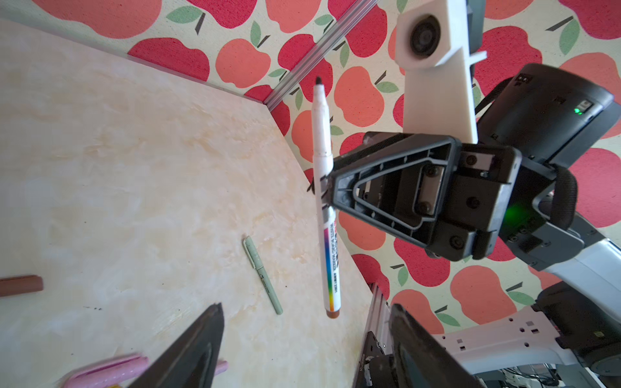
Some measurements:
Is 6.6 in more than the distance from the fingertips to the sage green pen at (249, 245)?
Nope
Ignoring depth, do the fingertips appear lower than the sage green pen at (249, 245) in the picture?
Yep.
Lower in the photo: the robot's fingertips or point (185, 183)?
The robot's fingertips.
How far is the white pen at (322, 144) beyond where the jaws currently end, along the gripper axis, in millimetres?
About 40 mm.
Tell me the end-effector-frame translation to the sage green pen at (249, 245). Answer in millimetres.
97 mm to the left, 170 mm down, 244 mm forward.
